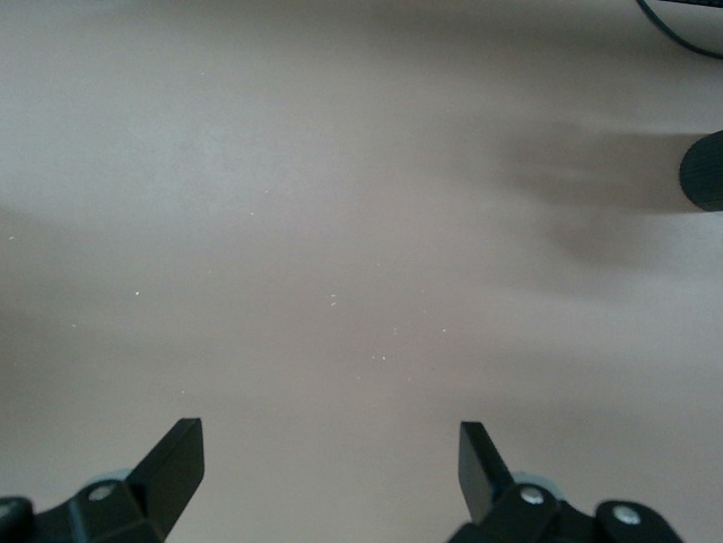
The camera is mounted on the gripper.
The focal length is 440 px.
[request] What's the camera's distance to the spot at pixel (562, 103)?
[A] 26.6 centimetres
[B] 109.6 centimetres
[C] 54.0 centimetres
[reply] [C]
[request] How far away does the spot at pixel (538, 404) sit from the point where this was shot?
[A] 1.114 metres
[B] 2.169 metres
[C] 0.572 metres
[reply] [C]
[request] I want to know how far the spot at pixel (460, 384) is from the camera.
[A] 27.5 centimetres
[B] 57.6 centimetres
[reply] [B]
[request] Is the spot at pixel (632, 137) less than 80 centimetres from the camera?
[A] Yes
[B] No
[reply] [A]
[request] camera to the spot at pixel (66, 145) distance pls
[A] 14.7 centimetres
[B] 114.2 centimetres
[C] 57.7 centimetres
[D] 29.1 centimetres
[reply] [C]
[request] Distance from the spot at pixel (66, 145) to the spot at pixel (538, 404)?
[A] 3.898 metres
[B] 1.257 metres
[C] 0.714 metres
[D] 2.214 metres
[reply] [C]
